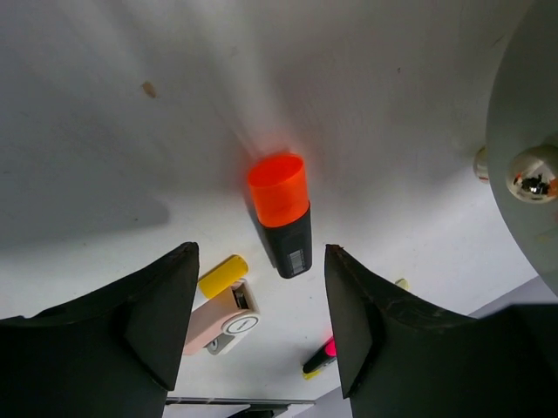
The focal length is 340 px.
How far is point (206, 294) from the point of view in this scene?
20.7 centimetres

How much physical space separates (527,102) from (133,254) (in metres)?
0.183

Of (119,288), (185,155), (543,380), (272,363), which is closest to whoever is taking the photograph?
(543,380)

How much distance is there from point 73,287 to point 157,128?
10.1cm

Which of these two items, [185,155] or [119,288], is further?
[185,155]

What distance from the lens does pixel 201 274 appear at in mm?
205

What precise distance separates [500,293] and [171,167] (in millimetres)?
817

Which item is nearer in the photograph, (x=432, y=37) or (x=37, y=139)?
(x=37, y=139)

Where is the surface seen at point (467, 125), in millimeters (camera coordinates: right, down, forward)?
(113, -50, 196)

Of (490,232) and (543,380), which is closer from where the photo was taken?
(543,380)

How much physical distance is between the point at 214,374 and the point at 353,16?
1.157 ft

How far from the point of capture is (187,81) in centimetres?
11.3

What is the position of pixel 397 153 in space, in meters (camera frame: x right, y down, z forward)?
(0.069, -0.032, 0.189)

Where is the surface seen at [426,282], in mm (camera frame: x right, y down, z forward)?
(187, 86, 414)

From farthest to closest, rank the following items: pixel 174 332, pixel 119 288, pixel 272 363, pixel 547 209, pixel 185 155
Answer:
1. pixel 272 363
2. pixel 547 209
3. pixel 185 155
4. pixel 174 332
5. pixel 119 288

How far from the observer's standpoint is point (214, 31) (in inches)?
4.11

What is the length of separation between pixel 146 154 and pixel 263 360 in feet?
1.078

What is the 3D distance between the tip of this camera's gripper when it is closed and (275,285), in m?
0.111

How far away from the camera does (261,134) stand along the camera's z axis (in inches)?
5.60

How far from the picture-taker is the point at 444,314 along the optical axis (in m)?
0.073

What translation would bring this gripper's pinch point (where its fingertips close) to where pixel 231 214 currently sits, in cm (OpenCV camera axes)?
(-1.5, -1.6, 2.4)

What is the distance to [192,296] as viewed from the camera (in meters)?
0.139

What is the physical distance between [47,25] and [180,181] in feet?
0.229

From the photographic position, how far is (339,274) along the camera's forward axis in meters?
0.113

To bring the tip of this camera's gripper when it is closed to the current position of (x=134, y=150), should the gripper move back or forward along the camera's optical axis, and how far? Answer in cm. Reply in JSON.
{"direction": "back", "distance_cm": 2.5}

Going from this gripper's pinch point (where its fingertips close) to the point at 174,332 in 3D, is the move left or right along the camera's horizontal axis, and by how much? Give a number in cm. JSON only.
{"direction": "left", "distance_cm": 2.8}

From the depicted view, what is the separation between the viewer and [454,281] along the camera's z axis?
467mm
